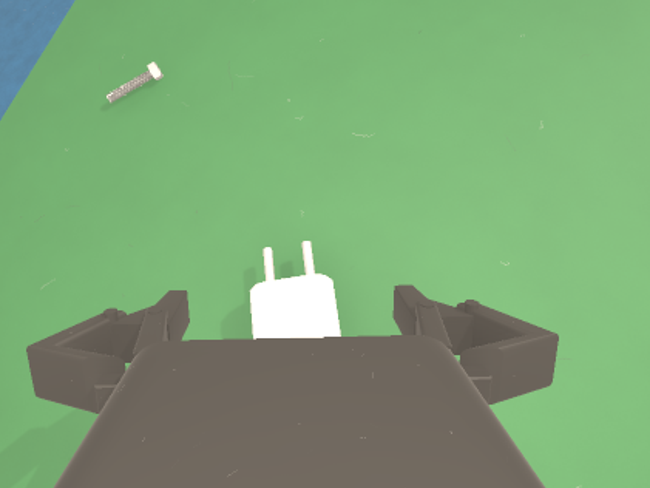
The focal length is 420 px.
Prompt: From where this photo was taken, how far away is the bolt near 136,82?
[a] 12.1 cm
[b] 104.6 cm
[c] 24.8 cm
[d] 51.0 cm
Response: c

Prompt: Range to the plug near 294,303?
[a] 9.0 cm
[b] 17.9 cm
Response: b

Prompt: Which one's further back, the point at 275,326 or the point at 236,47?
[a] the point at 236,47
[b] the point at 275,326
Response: a

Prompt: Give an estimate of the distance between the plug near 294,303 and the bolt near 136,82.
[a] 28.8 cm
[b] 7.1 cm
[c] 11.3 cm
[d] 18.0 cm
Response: d

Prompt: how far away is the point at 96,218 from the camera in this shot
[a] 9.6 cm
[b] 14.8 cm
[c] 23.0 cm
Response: c

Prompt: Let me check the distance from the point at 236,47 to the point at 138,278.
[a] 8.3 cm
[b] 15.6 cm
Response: b

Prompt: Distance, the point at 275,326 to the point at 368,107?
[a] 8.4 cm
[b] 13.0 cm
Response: b

